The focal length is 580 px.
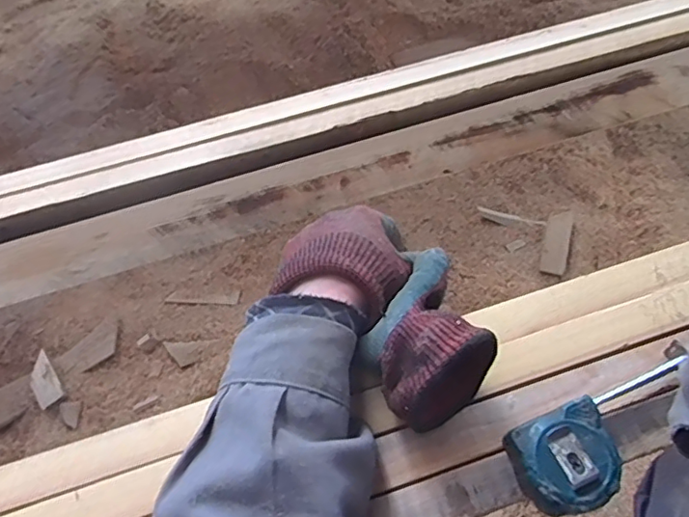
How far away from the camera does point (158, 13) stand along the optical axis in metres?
1.35

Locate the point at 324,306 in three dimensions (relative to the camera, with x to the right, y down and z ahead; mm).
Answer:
(-13, 31, 382)

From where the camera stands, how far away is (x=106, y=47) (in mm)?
1325

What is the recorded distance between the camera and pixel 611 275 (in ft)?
1.50

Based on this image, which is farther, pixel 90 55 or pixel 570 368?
pixel 90 55

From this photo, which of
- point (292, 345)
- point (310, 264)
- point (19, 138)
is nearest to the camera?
point (292, 345)

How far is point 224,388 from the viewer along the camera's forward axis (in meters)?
0.37

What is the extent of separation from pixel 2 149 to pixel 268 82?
54.6 centimetres

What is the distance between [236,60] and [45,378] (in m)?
0.75

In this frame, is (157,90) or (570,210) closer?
(570,210)

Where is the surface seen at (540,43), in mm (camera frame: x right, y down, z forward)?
(192, -210, 566)

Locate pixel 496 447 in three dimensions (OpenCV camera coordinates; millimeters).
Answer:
(104, 130, 398)

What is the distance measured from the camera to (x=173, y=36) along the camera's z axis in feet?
4.32

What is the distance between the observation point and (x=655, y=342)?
428 mm

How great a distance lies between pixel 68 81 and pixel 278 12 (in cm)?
49.5

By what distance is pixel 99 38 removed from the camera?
134.3 cm

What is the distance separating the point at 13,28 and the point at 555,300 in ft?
4.70

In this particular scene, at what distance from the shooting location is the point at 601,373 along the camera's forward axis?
419mm

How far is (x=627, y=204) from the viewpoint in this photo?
1.09 meters

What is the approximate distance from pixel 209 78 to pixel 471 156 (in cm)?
84.9

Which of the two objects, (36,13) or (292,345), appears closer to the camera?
(292,345)

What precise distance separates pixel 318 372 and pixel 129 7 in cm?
131.3

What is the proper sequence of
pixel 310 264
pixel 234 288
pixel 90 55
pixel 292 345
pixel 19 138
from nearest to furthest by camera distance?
pixel 292 345 < pixel 310 264 < pixel 234 288 < pixel 19 138 < pixel 90 55
